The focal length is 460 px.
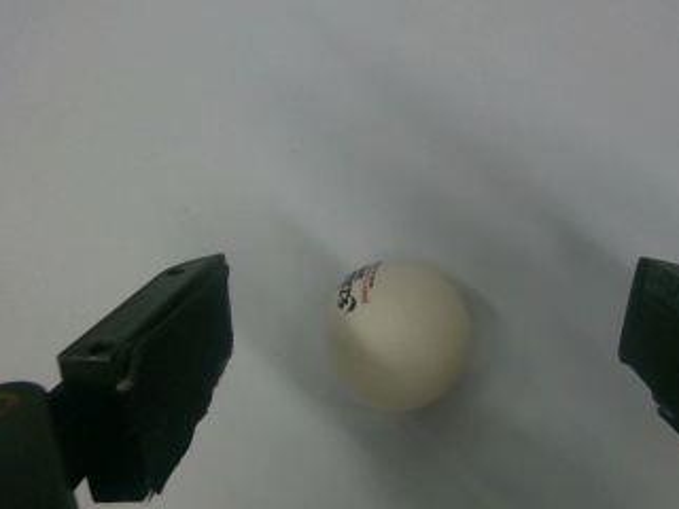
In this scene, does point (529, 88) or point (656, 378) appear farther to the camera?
point (529, 88)

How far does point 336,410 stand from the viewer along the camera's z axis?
5.63 inches

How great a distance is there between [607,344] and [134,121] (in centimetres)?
18.2

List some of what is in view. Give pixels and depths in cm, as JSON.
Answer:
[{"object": "white ping-pong ball", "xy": [397, 336], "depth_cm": 10.8}]

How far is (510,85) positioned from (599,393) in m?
0.110

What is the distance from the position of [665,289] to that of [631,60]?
0.419 feet

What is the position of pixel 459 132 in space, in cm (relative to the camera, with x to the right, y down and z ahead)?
(4.3, -4.4, 16.2)

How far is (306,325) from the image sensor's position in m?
0.151

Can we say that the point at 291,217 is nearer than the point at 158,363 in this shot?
No

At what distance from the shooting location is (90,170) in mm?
174

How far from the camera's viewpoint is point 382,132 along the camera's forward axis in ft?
0.542

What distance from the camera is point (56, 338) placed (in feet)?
0.523

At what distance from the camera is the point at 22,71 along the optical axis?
0.189m

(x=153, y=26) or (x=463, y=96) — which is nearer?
(x=463, y=96)

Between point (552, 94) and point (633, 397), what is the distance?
0.107 meters

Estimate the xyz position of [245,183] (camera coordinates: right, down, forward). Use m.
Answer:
(-0.033, -0.025, 0.166)

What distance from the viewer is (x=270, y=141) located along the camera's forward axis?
169 millimetres

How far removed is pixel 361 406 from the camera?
142 millimetres
